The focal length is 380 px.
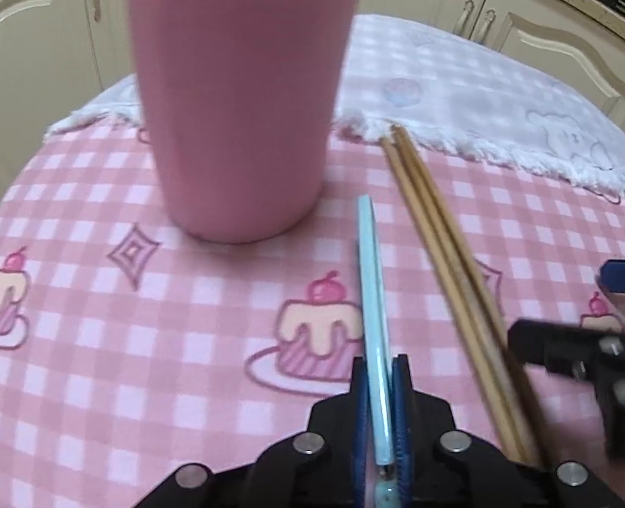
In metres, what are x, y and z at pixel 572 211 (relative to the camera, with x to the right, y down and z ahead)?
(0.161, -0.029, 0.197)

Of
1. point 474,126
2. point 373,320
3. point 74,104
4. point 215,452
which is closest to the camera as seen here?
point 215,452

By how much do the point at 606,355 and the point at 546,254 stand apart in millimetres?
110

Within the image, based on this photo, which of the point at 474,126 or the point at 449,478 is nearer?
the point at 449,478

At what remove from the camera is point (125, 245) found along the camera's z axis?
15.8 cm

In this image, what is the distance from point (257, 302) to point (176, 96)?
8.3 cm

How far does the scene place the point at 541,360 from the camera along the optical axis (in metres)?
0.11

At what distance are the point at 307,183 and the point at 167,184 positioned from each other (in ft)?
0.19

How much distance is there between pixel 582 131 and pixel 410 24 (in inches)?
7.63

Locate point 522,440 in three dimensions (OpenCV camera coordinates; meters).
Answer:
(0.080, 0.073, 0.119)

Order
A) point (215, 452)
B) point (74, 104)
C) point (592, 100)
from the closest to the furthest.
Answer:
point (215, 452) < point (592, 100) < point (74, 104)

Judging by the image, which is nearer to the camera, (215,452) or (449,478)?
(449,478)

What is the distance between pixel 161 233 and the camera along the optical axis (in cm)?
16.4

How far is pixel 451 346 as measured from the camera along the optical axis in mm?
143

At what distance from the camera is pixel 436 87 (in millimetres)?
250

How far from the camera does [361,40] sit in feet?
0.93

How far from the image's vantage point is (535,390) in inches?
5.10

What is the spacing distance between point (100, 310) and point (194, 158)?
7.5 cm

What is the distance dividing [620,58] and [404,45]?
0.52m

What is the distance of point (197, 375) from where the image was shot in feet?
0.43

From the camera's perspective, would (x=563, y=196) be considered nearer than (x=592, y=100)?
Yes

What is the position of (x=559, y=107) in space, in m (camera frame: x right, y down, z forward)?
(0.215, -0.137, 0.269)

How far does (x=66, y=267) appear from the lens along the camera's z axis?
150mm
